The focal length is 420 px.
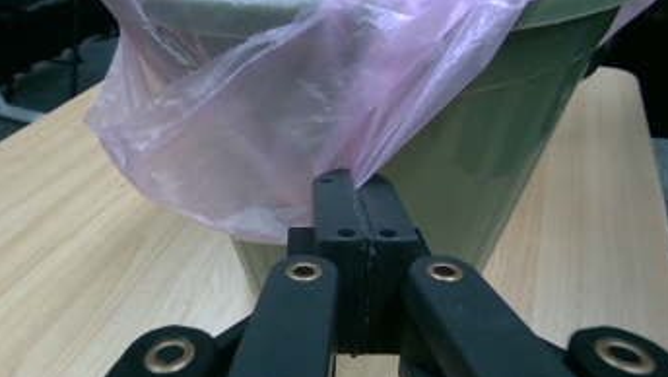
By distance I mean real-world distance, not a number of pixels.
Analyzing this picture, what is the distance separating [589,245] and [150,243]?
31.5 cm

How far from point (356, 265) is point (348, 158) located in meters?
0.043

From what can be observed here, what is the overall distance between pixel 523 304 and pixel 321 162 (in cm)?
20.2

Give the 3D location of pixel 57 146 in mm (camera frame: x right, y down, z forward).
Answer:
(-281, -42, 414)

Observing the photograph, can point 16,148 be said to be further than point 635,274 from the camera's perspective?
Yes

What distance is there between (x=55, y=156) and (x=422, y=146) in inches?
15.79

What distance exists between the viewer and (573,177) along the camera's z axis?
1.165 ft

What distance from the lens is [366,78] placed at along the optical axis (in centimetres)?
10.1

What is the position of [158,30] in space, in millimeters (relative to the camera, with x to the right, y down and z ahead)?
(-49, -44, 117)

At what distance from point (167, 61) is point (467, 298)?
0.107m

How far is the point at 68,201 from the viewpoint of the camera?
349 mm

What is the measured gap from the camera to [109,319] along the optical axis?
0.260 m

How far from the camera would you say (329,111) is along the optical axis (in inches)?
4.28

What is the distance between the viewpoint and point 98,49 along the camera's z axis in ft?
7.210

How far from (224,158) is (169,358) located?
3.66 inches

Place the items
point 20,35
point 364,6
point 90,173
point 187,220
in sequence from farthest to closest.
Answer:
point 20,35 > point 90,173 > point 187,220 > point 364,6

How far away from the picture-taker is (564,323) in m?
0.253

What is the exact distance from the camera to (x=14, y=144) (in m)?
0.421

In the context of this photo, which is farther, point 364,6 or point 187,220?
point 187,220

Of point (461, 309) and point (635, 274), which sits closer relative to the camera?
point (461, 309)

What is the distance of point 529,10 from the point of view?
93mm

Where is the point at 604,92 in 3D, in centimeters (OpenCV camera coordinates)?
(29.0, -10.3, 46.5)

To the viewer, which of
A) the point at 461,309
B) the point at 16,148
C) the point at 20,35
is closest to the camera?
the point at 461,309
